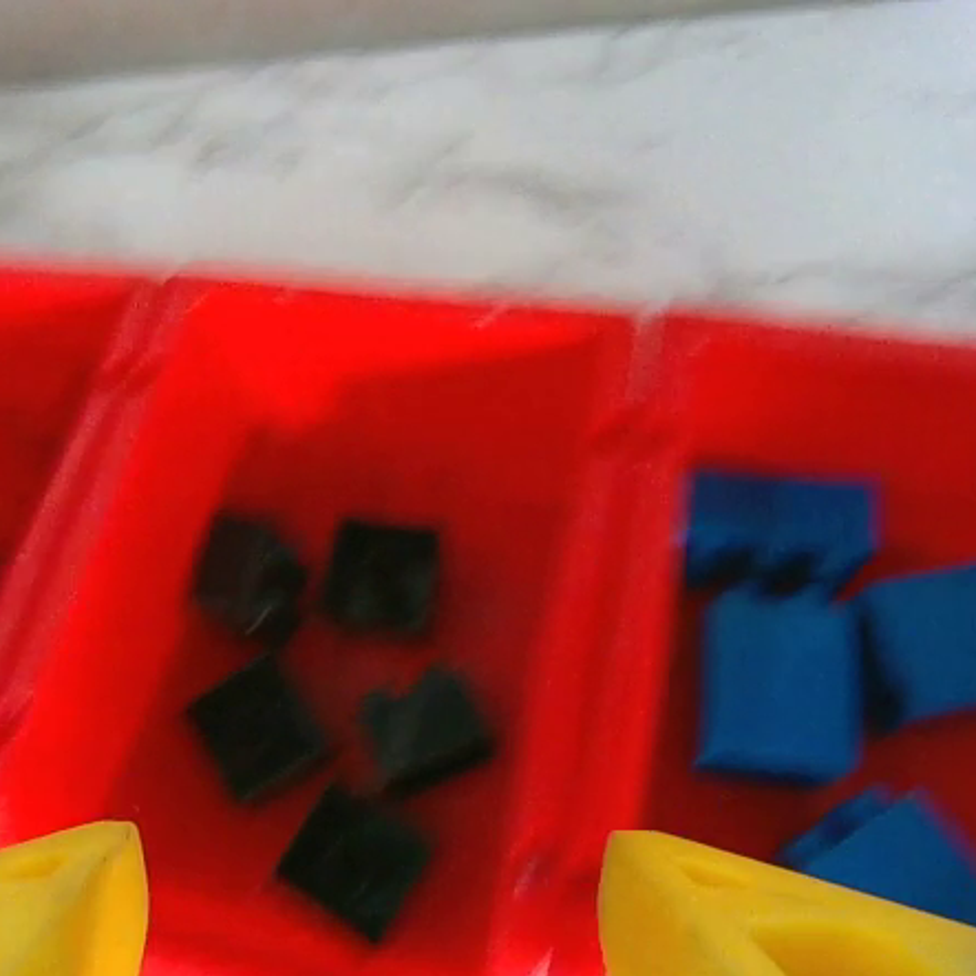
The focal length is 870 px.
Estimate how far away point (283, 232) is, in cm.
33.2
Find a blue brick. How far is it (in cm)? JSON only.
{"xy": [906, 855], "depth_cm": 18.1}
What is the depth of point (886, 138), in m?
0.299
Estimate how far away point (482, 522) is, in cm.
26.0
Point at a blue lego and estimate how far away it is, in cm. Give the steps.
Location: (782, 701)
Edge pixels: (777, 778), (788, 597)
Apparent size = sqrt((788 - 777)^2 + (778 - 597)^2) = 181 px
Real size ≈ 4.2 cm
Distance = focal length * real size / apparent size = 870 * 4.2 / 181 = 20.2 cm
